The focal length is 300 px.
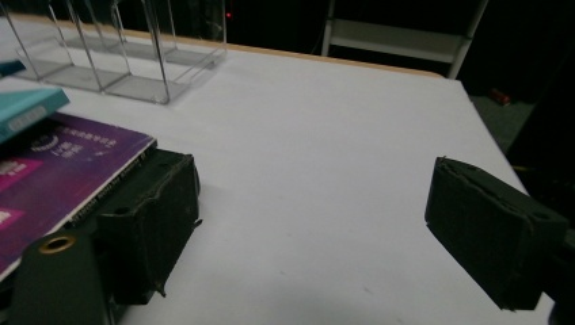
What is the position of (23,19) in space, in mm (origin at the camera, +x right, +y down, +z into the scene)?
(-263, -143, 293)

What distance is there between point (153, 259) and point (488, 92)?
7.537 ft

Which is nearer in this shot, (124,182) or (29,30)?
(124,182)

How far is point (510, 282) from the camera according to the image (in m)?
0.065

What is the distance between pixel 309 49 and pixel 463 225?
189.3 cm

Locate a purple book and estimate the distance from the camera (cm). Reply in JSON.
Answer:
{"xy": [61, 163], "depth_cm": 15.6}

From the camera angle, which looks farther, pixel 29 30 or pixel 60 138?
pixel 29 30

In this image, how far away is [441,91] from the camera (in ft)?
1.188

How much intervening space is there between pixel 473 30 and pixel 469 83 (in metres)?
0.426

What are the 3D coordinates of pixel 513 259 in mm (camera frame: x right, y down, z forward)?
(49, 21, 64)

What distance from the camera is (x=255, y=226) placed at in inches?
7.38

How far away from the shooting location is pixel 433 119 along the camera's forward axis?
0.306 meters

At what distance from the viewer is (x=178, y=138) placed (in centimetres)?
25.4

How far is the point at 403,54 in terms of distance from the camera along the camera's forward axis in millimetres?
1714

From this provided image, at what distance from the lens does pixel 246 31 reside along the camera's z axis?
195.4cm

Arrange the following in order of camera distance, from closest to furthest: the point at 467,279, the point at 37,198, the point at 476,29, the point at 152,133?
the point at 37,198, the point at 467,279, the point at 152,133, the point at 476,29

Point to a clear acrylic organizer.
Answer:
(115,54)

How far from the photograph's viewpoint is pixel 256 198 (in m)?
0.206

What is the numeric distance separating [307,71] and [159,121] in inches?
7.84
